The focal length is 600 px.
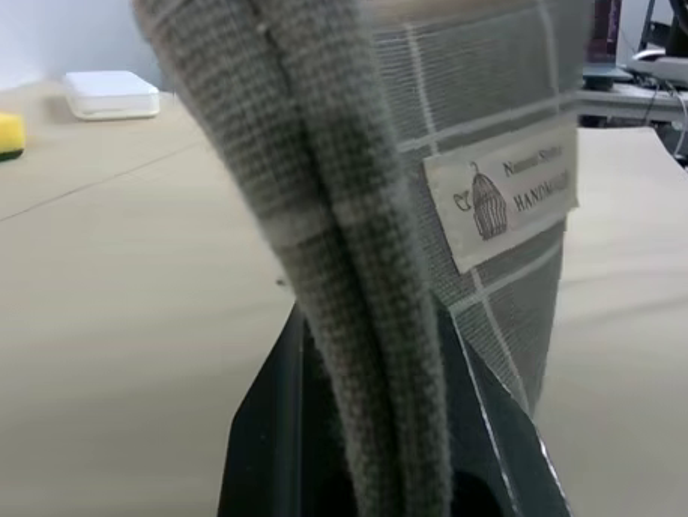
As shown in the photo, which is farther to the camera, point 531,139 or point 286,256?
point 531,139

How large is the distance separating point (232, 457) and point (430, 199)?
0.223 ft

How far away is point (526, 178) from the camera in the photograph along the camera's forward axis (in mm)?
135

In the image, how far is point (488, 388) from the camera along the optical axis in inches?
2.82

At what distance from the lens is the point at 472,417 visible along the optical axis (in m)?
0.067

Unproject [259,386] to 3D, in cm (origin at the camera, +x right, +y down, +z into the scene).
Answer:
(-1.0, 1.6, 7.2)

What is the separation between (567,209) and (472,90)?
0.142 feet

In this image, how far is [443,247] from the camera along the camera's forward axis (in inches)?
4.64

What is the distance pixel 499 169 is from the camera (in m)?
0.129

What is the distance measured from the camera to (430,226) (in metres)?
0.115

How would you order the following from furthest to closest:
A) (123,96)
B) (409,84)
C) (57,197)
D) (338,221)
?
(123,96) > (57,197) > (409,84) > (338,221)

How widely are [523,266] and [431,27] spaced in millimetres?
56

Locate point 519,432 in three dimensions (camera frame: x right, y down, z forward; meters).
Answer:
(0.020, 0.020, 0.067)

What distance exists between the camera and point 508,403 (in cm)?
7.1

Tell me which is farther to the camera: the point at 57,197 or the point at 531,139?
the point at 57,197

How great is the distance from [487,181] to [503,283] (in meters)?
0.023

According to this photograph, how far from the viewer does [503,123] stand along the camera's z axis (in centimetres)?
12.9

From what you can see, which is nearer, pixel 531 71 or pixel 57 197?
pixel 531 71

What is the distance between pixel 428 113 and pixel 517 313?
0.168 ft

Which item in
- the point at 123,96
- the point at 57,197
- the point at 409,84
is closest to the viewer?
the point at 409,84

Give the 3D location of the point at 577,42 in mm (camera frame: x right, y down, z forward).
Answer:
(55, -51, 141)

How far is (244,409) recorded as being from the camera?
2.74 inches

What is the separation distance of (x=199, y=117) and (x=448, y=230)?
0.230 feet
